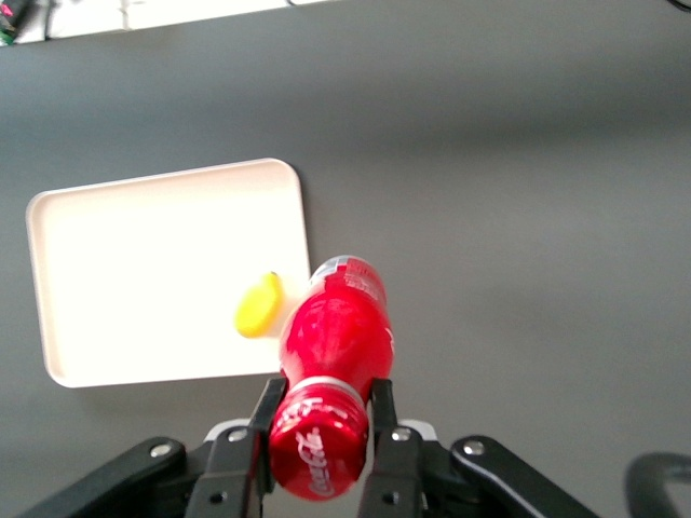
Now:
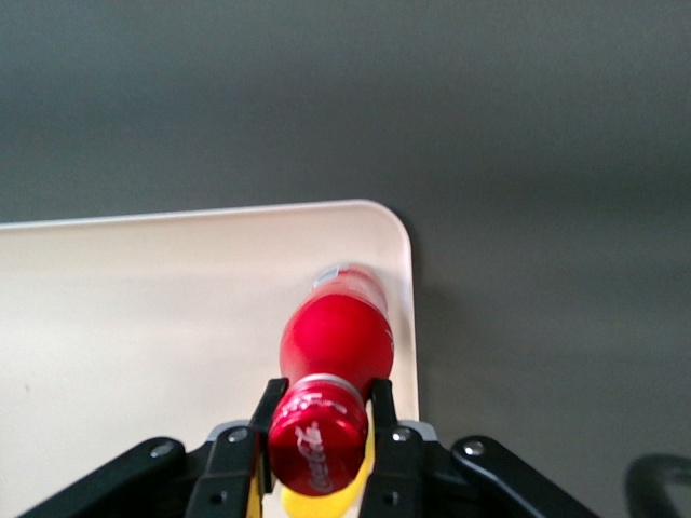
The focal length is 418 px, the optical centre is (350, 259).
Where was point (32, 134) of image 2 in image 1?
[94, 141]
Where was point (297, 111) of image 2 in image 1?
[237, 119]
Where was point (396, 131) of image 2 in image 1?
[290, 126]
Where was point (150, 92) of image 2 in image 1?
[158, 114]
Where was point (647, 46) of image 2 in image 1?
[416, 74]
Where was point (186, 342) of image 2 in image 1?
[181, 251]
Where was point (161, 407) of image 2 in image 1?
[168, 290]
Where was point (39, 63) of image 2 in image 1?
[98, 102]
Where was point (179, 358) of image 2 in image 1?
[178, 261]
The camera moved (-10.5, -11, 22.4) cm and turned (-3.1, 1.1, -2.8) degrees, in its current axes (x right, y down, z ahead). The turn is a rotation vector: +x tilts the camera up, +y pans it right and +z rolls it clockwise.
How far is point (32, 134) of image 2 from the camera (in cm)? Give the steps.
In image 1: (94, 141)
Lens distortion: small
With the camera's turn undone = (94, 141) rotated by (3.1, -1.1, 2.8) degrees = (85, 102)
Shift in x = 85 - 32 = 53 px
Pixels from centre = 85 - 350 = -265 px
Depth = (focal length × move right - pixels from centre × move ahead) / shift = (418 × (-10.5) - (-265) × 22.4) / 53 = (-4389 - (-5936)) / 53 = 1547 / 53 = 29.2 cm
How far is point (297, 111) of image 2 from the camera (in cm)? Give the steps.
In image 1: (237, 119)
Lens distortion: small
With the camera's turn undone = (237, 119) rotated by (3.1, -1.1, 2.8) degrees = (234, 87)
Shift in x = 234 - 297 = -63 px
Pixels from centre = 234 - 350 = -116 px
Depth = (focal length × move right - pixels from centre × move ahead) / shift = (418 × (-10.5) - (-116) × 22.4) / (-63) = (-4389 - (-2598.4)) / (-63) = -1790.6 / (-63) = 28.4 cm
